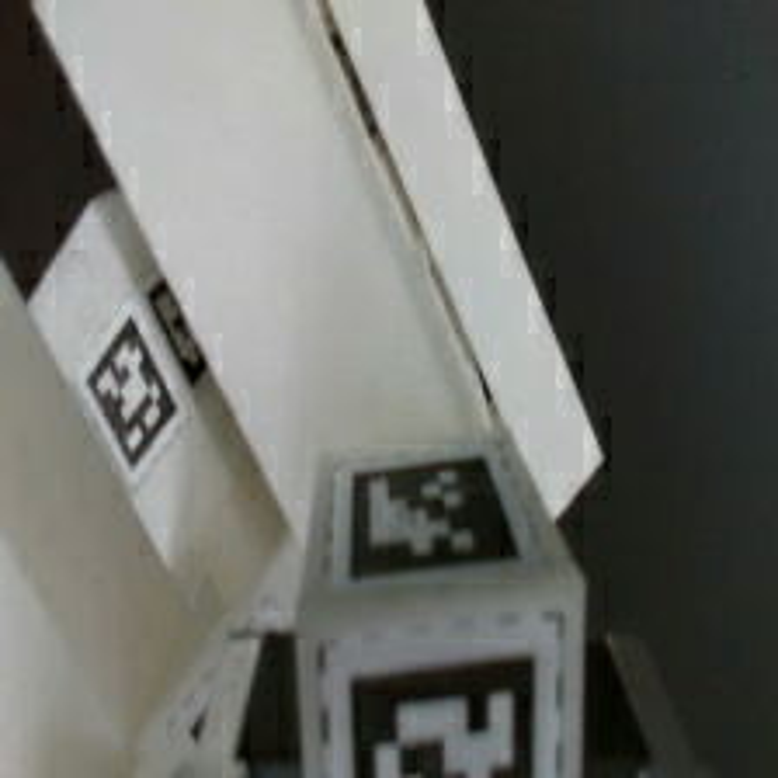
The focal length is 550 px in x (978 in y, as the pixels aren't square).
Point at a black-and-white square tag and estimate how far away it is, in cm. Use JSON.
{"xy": [467, 720], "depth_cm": 5.9}
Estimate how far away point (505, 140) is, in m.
0.18
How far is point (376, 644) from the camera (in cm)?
5.8
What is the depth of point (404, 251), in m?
0.09
